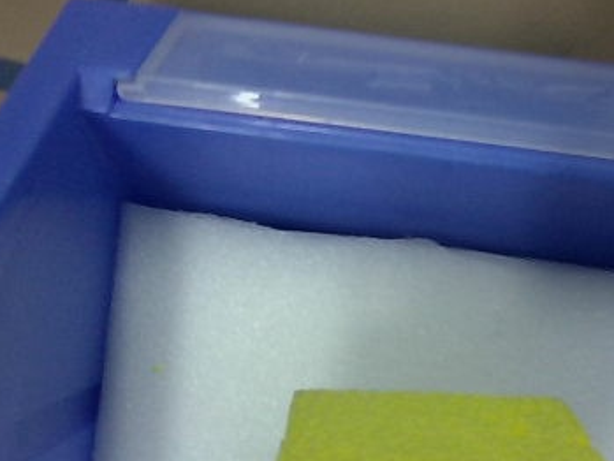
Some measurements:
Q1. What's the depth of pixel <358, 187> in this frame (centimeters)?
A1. 22.2 centimeters

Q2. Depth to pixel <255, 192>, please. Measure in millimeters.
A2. 232 millimeters

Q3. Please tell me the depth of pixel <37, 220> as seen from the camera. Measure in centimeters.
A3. 19.3 centimeters

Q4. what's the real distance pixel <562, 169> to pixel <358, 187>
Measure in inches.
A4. 2.1 inches

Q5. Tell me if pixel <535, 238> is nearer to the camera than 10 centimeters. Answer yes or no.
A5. No

